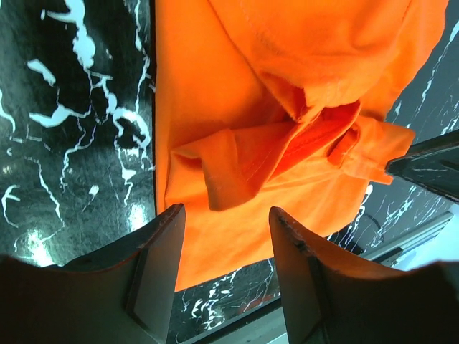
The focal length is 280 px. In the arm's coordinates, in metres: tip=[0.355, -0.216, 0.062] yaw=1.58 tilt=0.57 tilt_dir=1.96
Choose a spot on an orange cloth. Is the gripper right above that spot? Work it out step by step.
Orange cloth: pixel (277, 89)
Going straight down, the gripper lands at: (224, 207)
Offset right in the picture ≈ 0.044 m
Offset up in the picture ≈ 0.051 m
Picture right, in the arm's axes = (cos(yaw), sin(yaw)) = (cos(1.58), sin(1.58)) = (-0.009, 1.000)
Picture up, in the arm's axes = (-sin(yaw), cos(yaw)) = (-1.000, -0.009)
Move = offset right × picture right + offset up × picture up = 0.044 × (-0.009, 1.000) + 0.051 × (-1.000, -0.009) = (-0.051, 0.044) m
Goal = tip + move = (0.355, -0.216) + (-0.051, 0.044) = (0.304, -0.172) m
Distance to move = √((-0.051)² + 0.044²) = 0.067 m
Lined up (within 0.02 m)? 0.067 ≥ 0.02, so no
